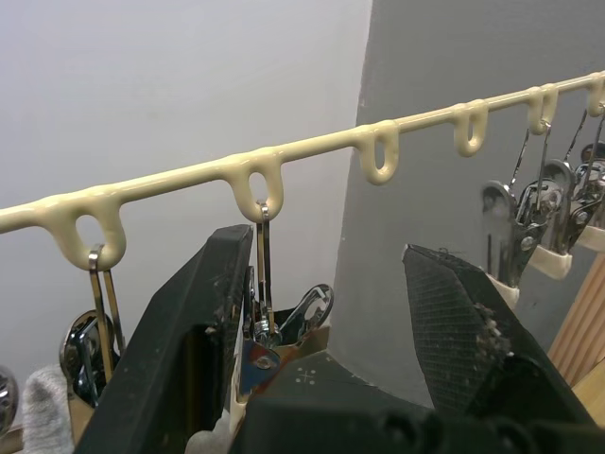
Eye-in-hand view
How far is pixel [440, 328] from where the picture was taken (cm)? 8.3 cm.
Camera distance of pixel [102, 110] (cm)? 54.3 cm.
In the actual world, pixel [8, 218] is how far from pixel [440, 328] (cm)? 10.5 cm.
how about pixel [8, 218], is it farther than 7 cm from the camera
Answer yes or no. Yes.
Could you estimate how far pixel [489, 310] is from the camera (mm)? 70 mm.
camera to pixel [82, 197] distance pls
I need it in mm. 96 mm.
